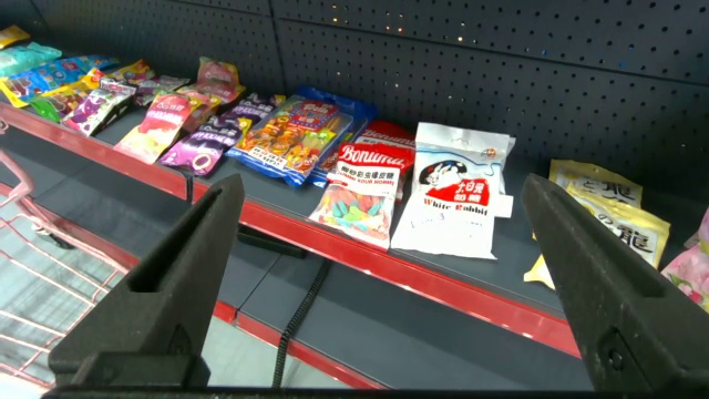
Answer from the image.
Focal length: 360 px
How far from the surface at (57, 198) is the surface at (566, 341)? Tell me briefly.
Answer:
It's about 57.0 inches.
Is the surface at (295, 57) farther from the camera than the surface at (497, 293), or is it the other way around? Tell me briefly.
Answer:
Farther: the surface at (295, 57)
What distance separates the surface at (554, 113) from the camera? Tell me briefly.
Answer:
Roughly 22.9 inches.
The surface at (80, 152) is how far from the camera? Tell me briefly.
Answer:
Close to 29.3 inches.
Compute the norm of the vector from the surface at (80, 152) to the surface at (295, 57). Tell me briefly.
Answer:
About 19.1 inches.
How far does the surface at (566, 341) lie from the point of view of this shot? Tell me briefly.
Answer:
I'd estimate 17.3 inches.
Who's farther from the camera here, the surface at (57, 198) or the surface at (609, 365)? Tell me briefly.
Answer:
The surface at (57, 198) sits farther back.
